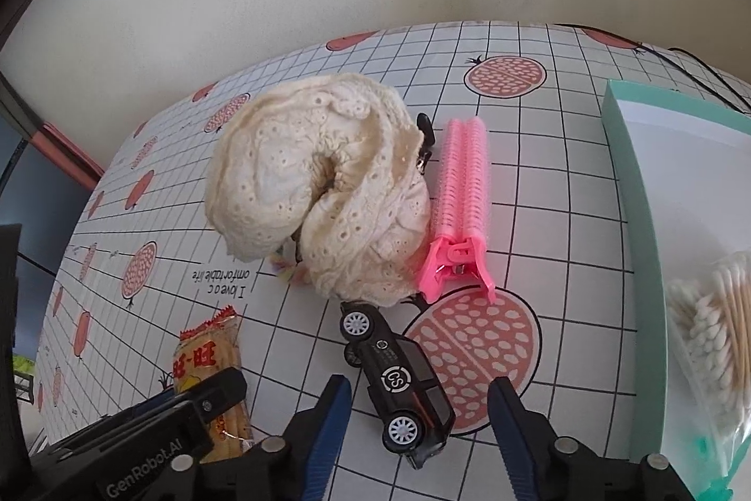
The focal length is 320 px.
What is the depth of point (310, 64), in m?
0.287
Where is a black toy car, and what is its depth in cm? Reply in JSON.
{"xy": [411, 404], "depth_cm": 10.9}
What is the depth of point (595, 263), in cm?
14.0
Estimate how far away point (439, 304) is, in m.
0.152
